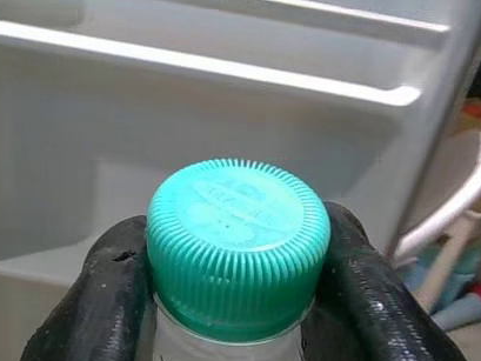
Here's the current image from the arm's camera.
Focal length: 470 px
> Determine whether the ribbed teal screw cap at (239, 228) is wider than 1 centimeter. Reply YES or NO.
YES
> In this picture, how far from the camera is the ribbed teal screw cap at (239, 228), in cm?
about 7.5 centimeters
